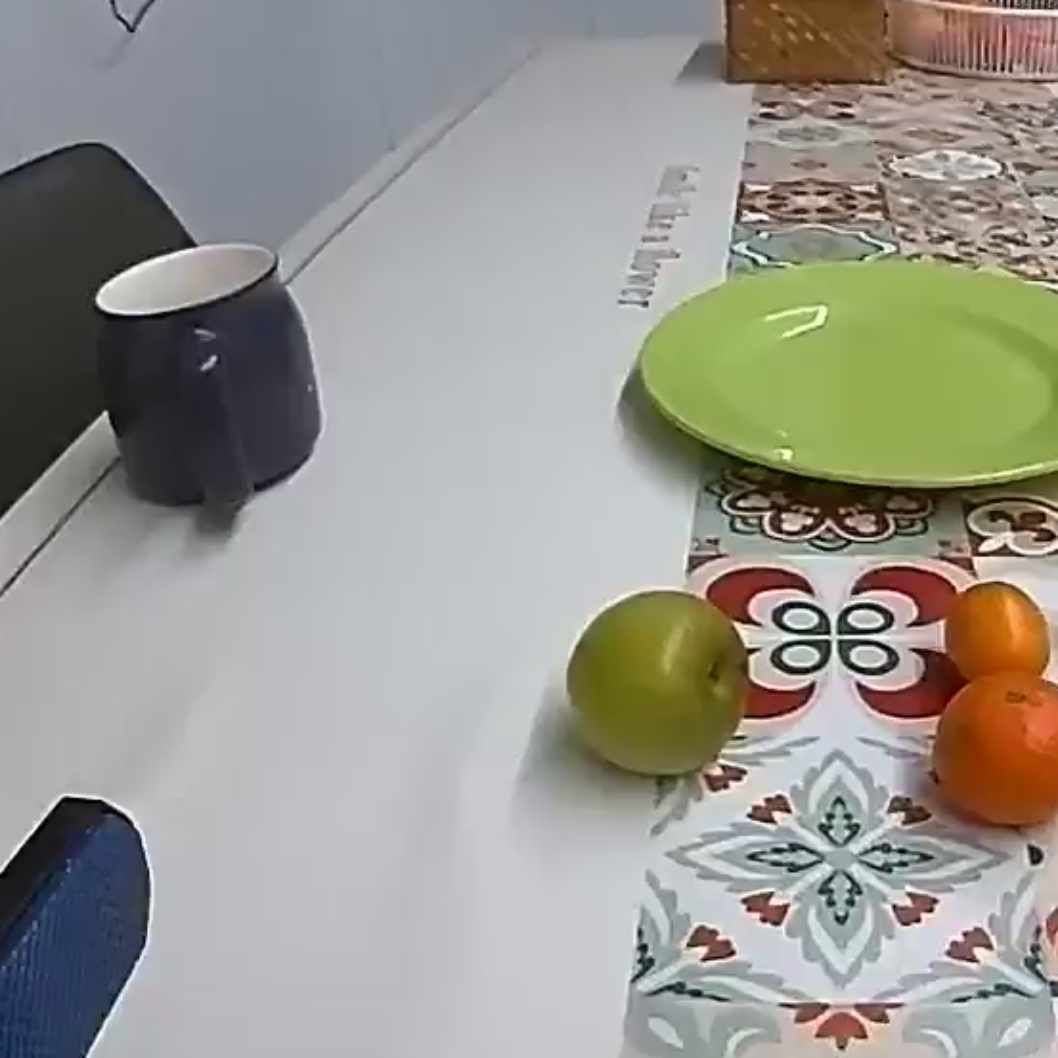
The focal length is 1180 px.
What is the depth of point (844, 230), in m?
0.706
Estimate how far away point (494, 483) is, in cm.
46.3
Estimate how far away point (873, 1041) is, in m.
0.239
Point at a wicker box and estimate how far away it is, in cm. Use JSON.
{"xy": [798, 18], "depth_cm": 106.8}
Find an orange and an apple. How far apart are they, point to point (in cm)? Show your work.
Orange: at (1011, 743), depth ≈ 28.2 cm
Apple: at (661, 674), depth ≈ 29.7 cm
Offset across the image ≈ 9.0 cm
Depth offset = 29.7 - 28.2 = 1.5 cm
Distance = √(offset across the image² + depth offset²) = √(9.0² + 1.5²) = 9.1 cm
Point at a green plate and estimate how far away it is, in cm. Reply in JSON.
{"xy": [884, 372], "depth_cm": 51.8}
